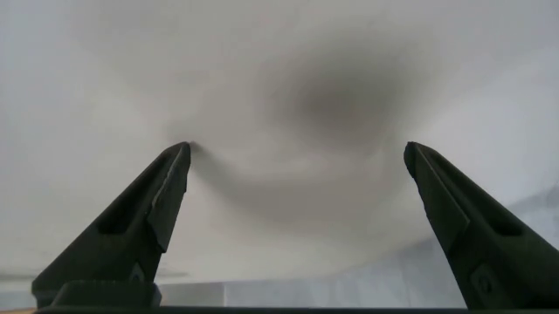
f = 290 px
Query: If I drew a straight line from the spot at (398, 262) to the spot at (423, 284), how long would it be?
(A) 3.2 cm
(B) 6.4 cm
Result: (B)
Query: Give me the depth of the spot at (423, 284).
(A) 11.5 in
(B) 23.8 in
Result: (B)
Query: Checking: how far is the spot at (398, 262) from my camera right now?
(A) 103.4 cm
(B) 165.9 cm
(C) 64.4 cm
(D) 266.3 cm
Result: (C)
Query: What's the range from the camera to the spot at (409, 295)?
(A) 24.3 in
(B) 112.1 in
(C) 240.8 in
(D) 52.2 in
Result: (A)
